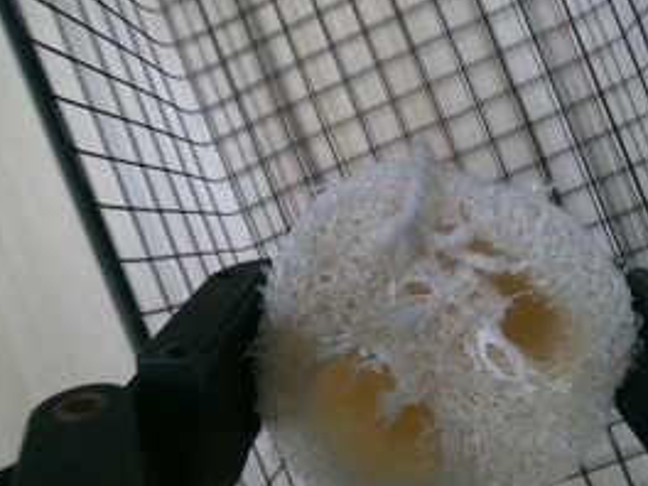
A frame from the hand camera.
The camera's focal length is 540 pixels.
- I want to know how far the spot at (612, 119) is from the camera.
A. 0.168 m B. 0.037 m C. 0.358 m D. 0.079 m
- A.
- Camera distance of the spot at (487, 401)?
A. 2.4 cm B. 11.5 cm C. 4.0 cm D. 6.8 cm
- D.
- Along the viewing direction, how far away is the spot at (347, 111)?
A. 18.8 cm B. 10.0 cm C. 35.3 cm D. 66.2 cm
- A.
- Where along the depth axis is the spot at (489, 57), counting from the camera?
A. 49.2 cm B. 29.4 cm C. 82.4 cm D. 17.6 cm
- D.
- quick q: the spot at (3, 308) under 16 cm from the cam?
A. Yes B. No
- B.
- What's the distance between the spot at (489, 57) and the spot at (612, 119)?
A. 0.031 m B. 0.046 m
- B.
